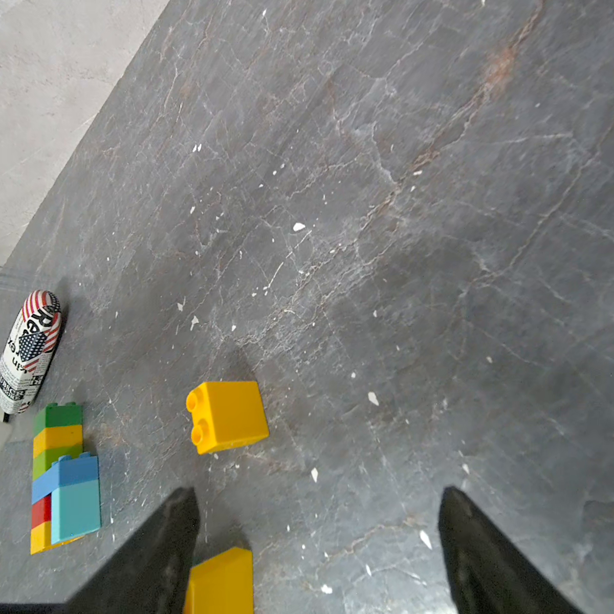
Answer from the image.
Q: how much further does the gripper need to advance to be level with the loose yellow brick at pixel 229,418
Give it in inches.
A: About 3.1in
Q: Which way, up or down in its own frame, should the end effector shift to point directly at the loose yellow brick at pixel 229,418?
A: Down
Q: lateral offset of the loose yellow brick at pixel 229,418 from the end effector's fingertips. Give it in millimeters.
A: Left 51mm
